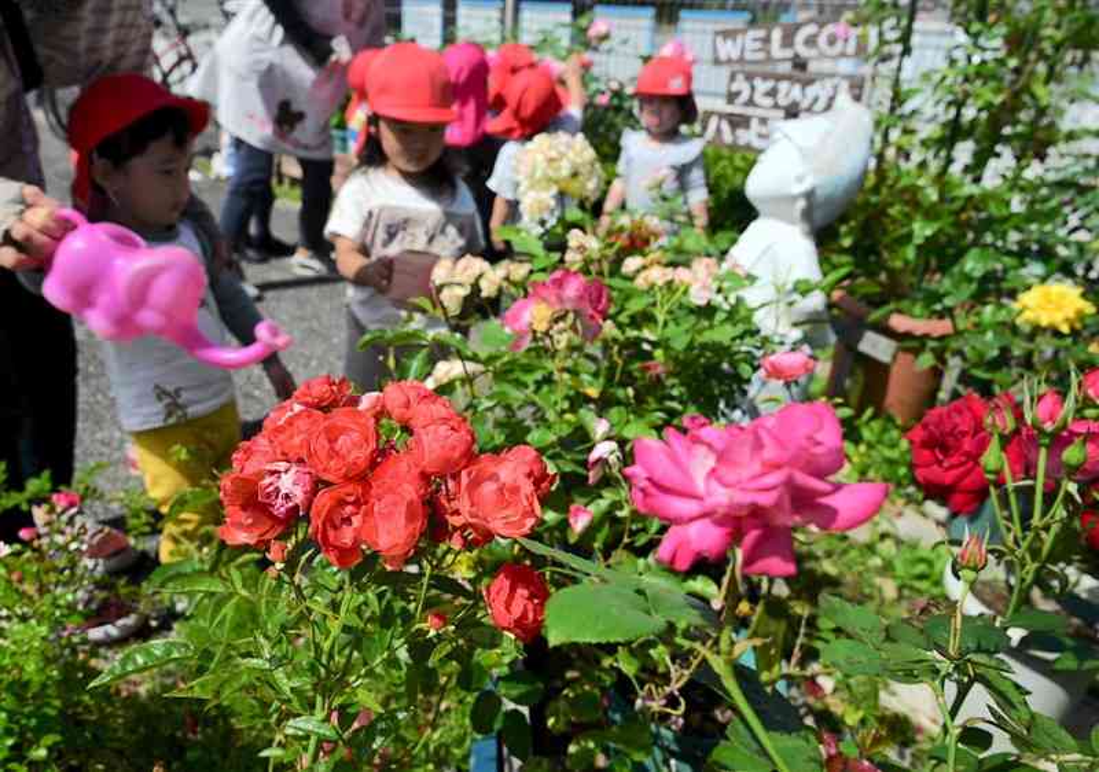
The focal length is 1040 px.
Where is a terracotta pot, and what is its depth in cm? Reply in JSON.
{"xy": [884, 361], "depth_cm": 249.3}
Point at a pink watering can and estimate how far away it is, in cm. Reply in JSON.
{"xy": [142, 291], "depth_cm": 136.8}
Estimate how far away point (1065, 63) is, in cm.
259.1
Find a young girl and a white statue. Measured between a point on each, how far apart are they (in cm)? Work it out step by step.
Young girl: pixel (151, 367), depth: about 173.3 cm
White statue: pixel (797, 212), depth: about 179.8 cm
Difference across the image: about 112.0 cm
Depth difference = 179.8 - 173.3 = 6.5 cm
Distance = sqrt(difference across the image^2 + depth difference^2) = sqrt(112.0^2 + 6.5^2) = 112.2 cm
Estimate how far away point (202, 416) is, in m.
1.79
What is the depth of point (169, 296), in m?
1.38
